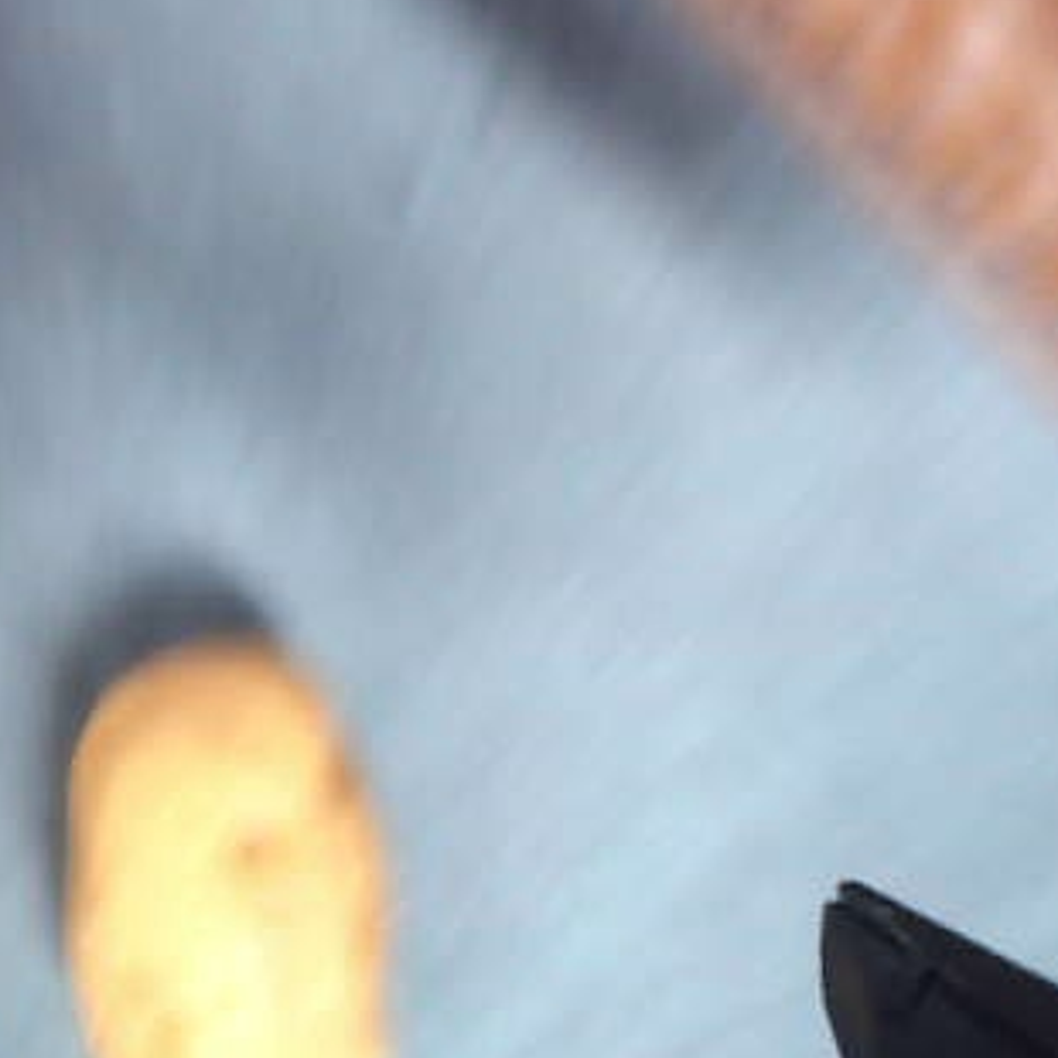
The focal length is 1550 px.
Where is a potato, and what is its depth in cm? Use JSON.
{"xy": [226, 919], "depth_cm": 24.7}
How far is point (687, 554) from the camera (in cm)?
31.1
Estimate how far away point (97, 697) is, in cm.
29.8
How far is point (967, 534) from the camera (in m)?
0.317
